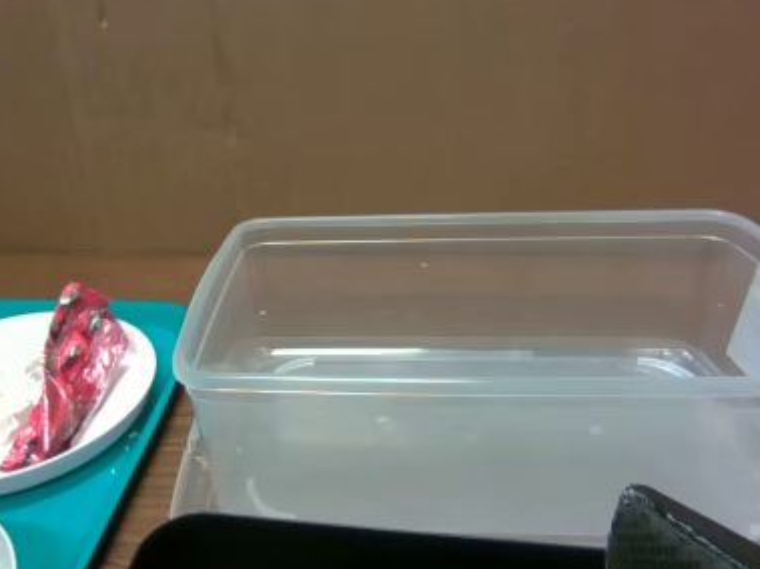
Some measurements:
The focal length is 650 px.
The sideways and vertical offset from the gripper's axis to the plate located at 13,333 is 0.212 metres to the left and 0.165 metres down.
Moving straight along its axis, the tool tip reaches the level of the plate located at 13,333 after 0.348 metres.
